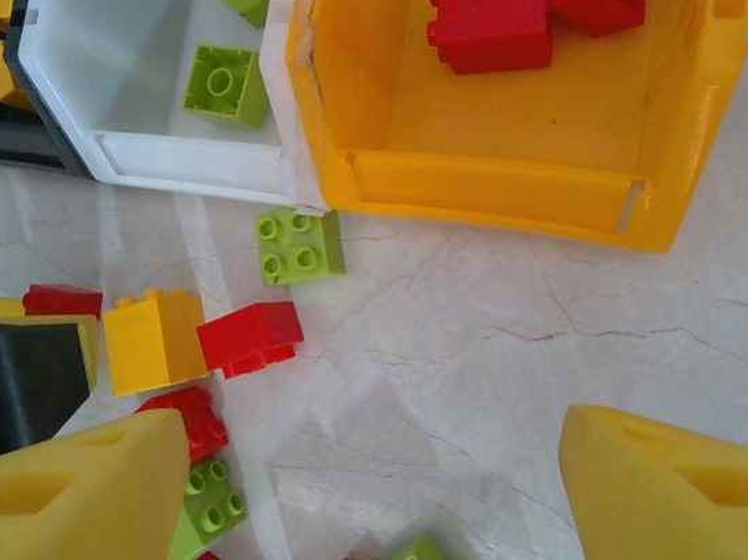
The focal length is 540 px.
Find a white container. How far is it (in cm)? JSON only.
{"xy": [137, 39], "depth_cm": 25.2}
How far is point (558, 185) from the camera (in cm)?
17.0
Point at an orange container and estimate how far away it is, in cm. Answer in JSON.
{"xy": [480, 182], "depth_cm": 18.0}
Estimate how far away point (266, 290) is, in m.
0.252
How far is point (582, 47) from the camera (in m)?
0.210
